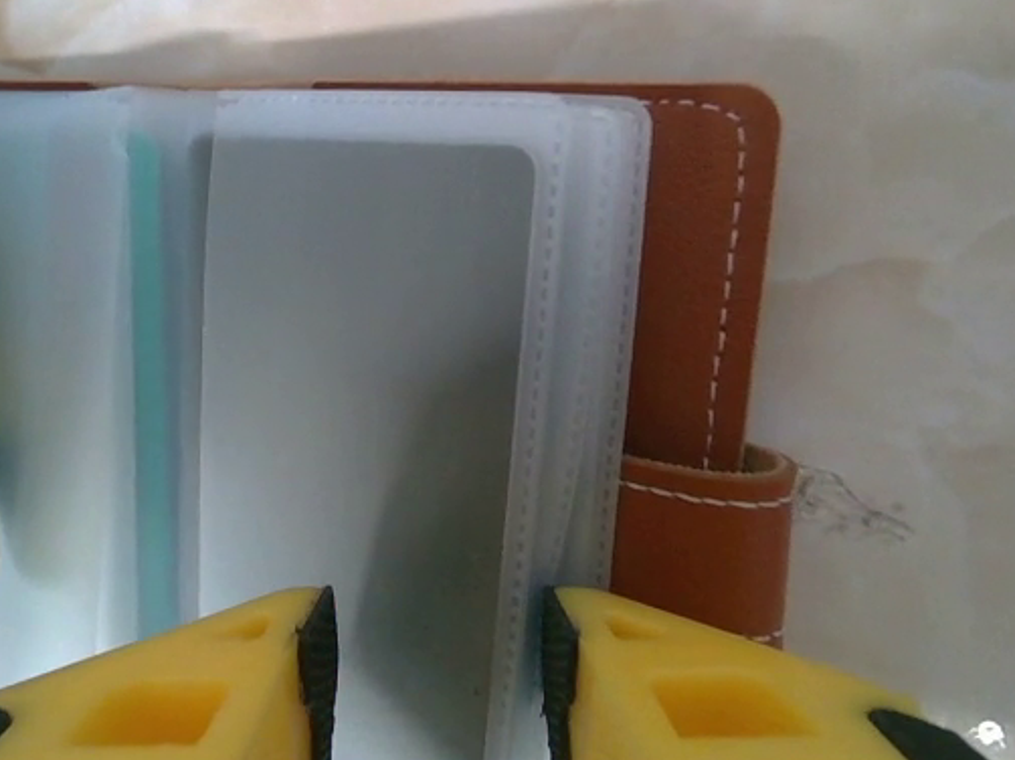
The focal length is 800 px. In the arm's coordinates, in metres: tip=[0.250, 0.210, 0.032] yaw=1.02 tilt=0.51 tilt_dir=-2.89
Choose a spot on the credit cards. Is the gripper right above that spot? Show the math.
Credit cards: at (364, 439)
Where the gripper would land: (454, 609)
Offset right in the image ≈ -0.013 m
Offset up in the image ≈ 0.020 m
Image right, in the arm's axes = (cos(yaw), sin(yaw)) = (cos(1.02), sin(1.02)) = (0.523, 0.852)
Image up, in the arm's axes = (-sin(yaw), cos(yaw)) = (-0.852, 0.523)
Move = offset right · image right + offset up · image up = -0.013 · (0.523, 0.852) + 0.020 · (-0.852, 0.523) = (-0.024, -0.001) m
Target = tip + move = (0.250, 0.210) + (-0.024, -0.001) = (0.226, 0.209) m
Distance to move = √((-0.024)² + (-0.001)²) = 0.024 m
Lined up (within 0.02 m)? 0.024 ≥ 0.02, so no
